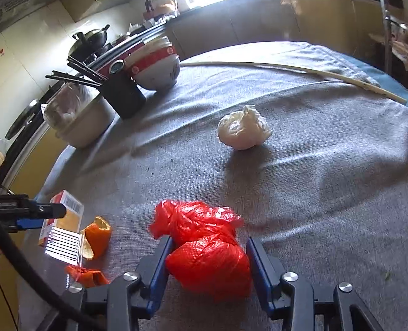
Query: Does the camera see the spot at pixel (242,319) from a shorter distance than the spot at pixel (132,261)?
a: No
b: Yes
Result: b: Yes
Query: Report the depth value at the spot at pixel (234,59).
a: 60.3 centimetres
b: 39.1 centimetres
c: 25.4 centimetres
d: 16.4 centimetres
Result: b: 39.1 centimetres
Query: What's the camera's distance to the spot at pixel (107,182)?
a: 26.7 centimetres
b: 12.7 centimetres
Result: a: 26.7 centimetres
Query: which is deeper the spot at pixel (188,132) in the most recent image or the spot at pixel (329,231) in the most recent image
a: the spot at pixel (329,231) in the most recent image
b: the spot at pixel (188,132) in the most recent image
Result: b: the spot at pixel (188,132) in the most recent image
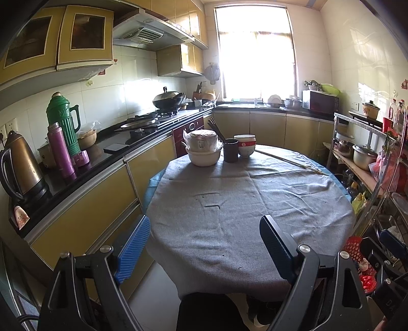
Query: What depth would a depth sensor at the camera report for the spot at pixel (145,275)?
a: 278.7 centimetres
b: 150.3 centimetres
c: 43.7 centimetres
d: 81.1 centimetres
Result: d: 81.1 centimetres
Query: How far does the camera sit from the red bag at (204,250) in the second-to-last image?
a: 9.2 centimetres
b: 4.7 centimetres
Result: a: 9.2 centimetres
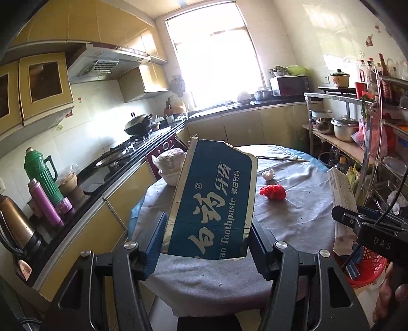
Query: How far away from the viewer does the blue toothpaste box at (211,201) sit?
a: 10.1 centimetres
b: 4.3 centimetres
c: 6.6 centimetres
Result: a: 10.1 centimetres
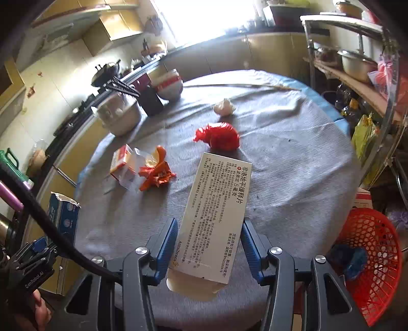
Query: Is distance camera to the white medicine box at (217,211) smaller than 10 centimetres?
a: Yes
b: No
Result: b: No
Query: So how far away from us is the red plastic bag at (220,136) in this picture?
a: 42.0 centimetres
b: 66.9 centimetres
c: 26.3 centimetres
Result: c: 26.3 centimetres
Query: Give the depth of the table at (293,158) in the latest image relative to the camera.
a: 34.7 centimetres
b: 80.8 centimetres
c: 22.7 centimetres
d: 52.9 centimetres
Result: c: 22.7 centimetres
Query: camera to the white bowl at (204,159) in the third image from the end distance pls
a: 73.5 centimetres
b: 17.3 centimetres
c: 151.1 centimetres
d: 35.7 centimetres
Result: a: 73.5 centimetres
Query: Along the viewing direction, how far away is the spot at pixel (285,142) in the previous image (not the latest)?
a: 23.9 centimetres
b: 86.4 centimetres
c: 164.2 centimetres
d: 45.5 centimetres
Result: c: 164.2 centimetres
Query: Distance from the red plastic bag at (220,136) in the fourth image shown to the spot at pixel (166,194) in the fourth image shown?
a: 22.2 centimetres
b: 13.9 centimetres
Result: b: 13.9 centimetres
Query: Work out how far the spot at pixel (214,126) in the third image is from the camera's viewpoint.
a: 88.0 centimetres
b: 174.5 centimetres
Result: b: 174.5 centimetres
